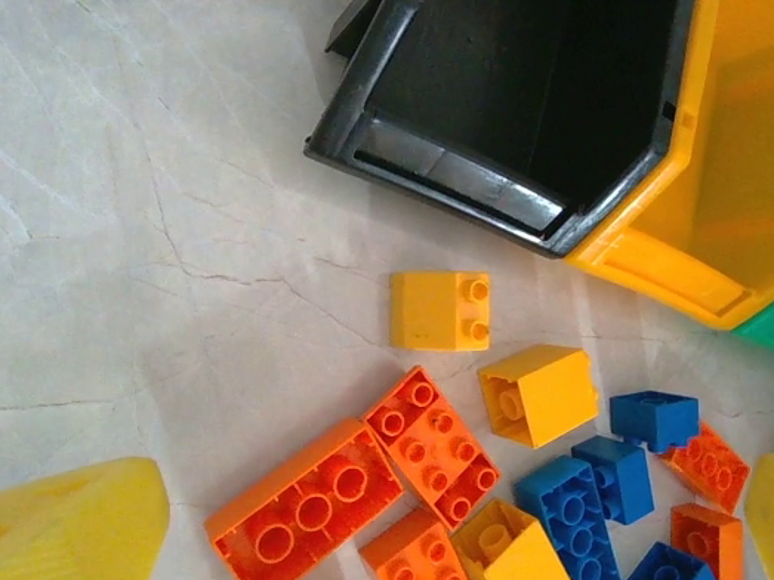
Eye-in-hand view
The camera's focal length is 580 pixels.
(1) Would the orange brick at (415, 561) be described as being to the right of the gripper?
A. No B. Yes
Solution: A.
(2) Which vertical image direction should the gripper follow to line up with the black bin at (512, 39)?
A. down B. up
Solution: B.
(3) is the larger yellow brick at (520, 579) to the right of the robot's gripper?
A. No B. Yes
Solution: B.
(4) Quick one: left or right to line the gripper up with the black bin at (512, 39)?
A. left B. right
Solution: B.
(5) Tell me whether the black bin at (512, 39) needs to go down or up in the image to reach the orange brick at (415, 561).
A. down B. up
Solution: A.
